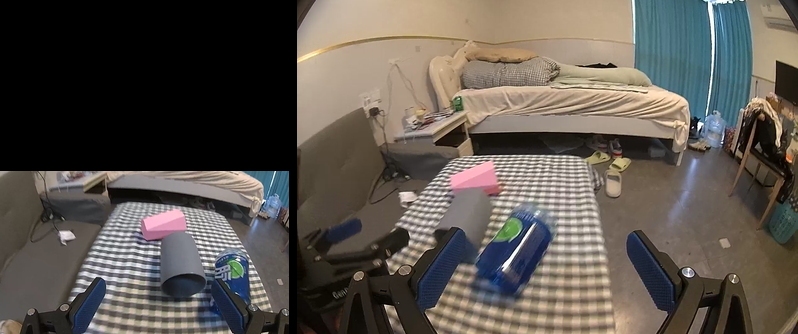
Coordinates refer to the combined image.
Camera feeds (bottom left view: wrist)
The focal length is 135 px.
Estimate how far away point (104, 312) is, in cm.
17.7
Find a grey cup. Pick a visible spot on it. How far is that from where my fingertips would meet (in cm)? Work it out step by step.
Where the fingertips would meet: at (157, 276), depth ~ 13.1 cm
Grey cup: at (181, 264), depth ~ 18.5 cm
Forward = object depth - fingertip depth = 18.5 - 13.1 = 5.4 cm
Right of the fingertips ~ 3.2 cm
Down from the fingertips ~ -0.2 cm
Total distance = sqrt(forward**2 + right**2 + down**2) = sqrt(5.4**2 + 3.2**2 + (-0.2)**2) = 6.3 cm
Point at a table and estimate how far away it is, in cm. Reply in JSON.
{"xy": [128, 328], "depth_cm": 16.4}
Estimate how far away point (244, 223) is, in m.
1.528
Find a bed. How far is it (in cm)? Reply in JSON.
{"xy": [185, 172], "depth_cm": 120.4}
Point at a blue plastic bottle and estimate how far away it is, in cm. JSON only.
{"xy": [233, 273], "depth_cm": 18.0}
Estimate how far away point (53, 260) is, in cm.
46.3
